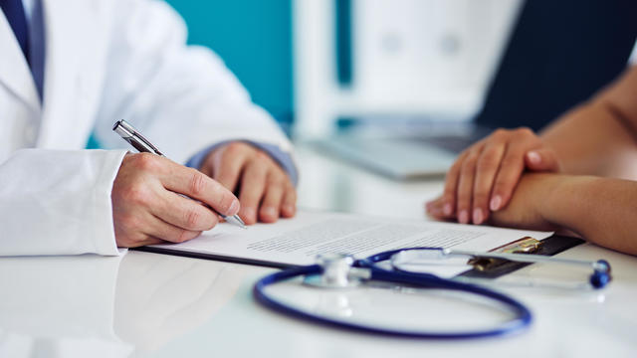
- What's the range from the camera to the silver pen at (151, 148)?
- 78.6 cm
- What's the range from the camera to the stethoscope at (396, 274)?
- 62.2 cm
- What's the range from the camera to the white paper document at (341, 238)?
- 76.2 cm
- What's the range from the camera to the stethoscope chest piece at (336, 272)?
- 62.3 cm
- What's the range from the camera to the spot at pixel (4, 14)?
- 101.9 cm
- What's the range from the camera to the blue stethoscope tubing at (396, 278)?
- 62.8 cm
